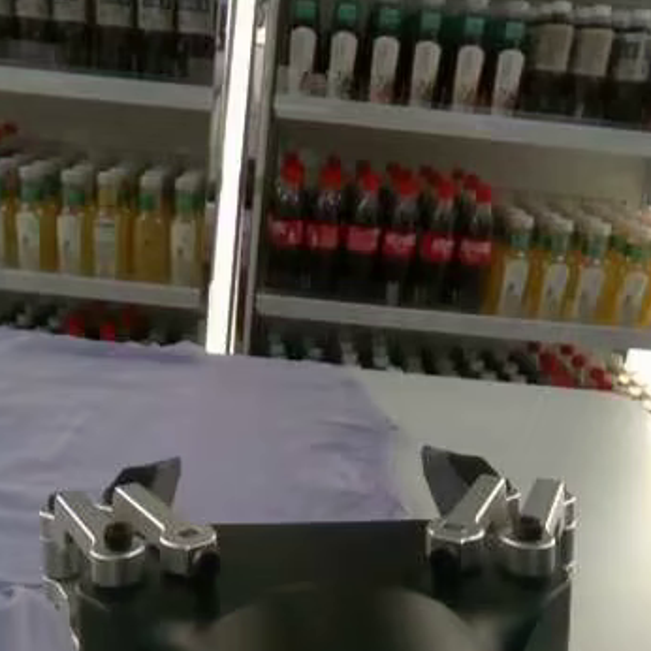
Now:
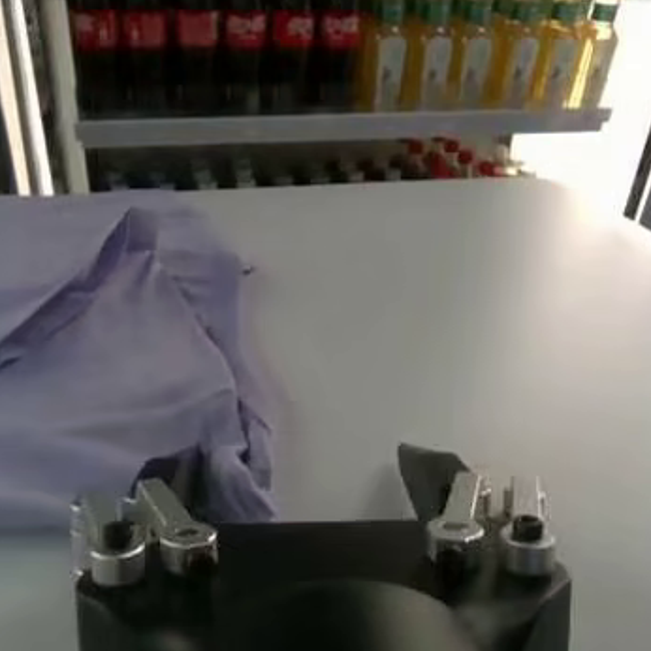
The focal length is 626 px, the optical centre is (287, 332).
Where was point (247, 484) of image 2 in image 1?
hidden
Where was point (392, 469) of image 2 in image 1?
hidden
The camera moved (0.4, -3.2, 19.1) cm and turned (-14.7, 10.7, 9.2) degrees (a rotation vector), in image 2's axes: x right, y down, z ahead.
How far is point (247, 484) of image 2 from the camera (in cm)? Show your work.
In image 1: hidden, so can't triangulate
Depth by eye ≈ 22.4 cm
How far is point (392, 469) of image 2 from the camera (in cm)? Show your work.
In image 1: hidden, so can't triangulate
Depth by eye ≈ 22.6 cm
